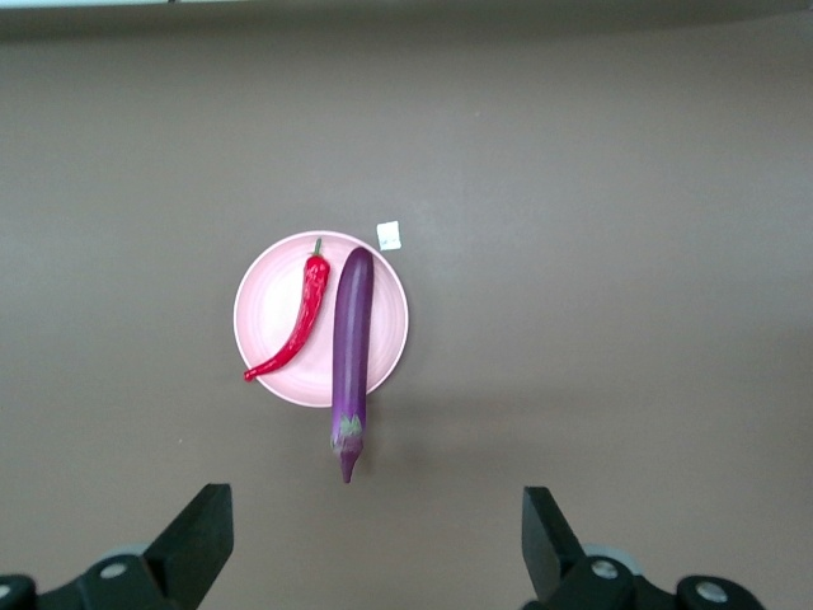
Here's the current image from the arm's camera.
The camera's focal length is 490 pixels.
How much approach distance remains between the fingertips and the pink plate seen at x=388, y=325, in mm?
That'd be 406mm.
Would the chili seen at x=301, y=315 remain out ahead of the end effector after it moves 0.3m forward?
Yep
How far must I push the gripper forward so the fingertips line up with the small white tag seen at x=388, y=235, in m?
Still 0.424m.
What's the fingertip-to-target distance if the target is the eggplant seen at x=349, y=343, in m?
It measures 0.374m.
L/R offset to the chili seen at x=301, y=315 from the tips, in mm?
Approximately 113mm to the left.
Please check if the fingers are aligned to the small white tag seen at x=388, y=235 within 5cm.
Nope
